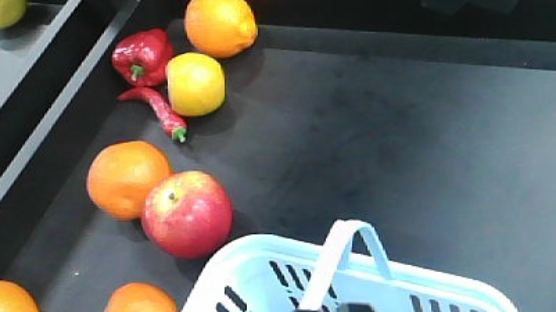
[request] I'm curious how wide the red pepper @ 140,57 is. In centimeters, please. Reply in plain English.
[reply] A grasp on the red pepper @ 140,57 requires a jaw opening of about 8.5 cm.
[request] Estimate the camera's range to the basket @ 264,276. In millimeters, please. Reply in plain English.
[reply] The camera sees the basket @ 264,276 at a depth of 608 mm.
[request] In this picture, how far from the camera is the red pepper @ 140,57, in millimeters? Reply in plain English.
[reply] The distance between the lens and the red pepper @ 140,57 is 940 mm.
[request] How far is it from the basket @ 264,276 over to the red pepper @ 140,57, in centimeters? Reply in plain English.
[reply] The direct distance between the basket @ 264,276 and the red pepper @ 140,57 works out to 46.4 cm.
